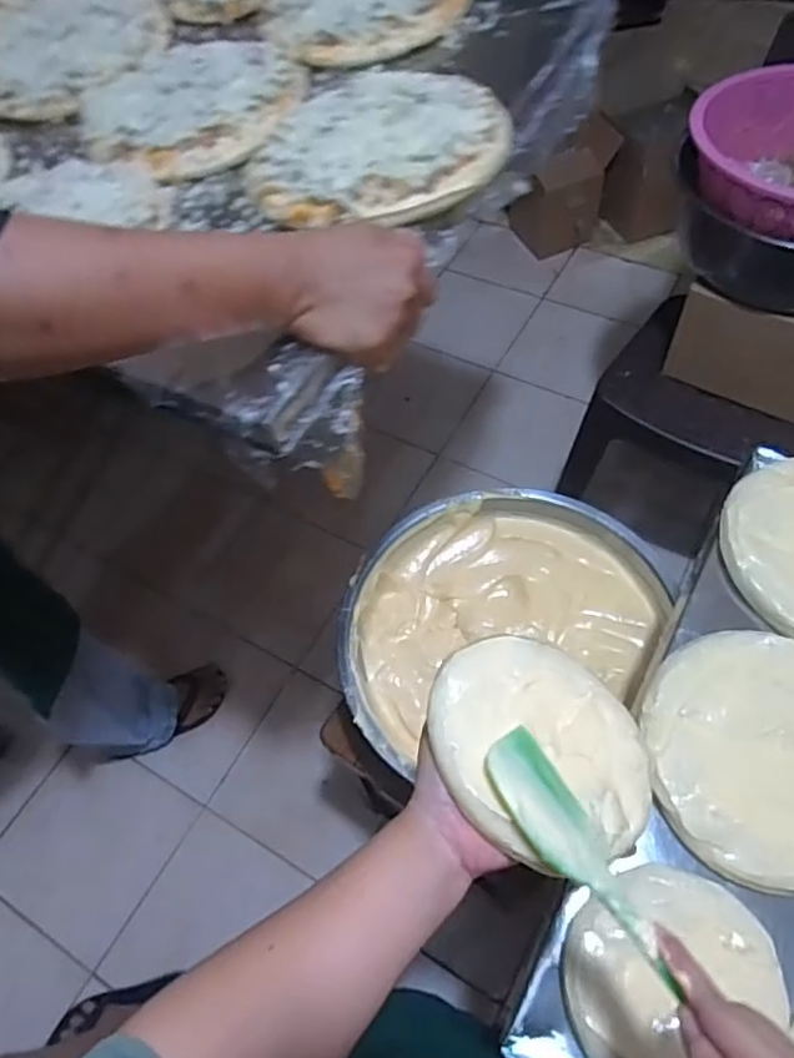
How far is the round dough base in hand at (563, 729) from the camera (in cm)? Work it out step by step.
Opposite edges: (538, 641), (539, 872)
Actual size ≈ 14.3 cm
Size in pixels = √((539 - 538)² + (872 - 641)²) = 231 px
Focal length ≈ 700 px
Distance = focal length × actual size / size in pixels = 700 × 14.3 / 231 = 43.3 cm
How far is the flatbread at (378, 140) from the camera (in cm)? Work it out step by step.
Opposite edges: (252, 156), (511, 146)
Actual size ≈ 19.9 cm
Size in pixels = √((511 - 252)² + (156 - 146)²) = 259 px
Distance = focal length × actual size / size in pixels = 700 × 19.9 / 259 = 53.8 cm
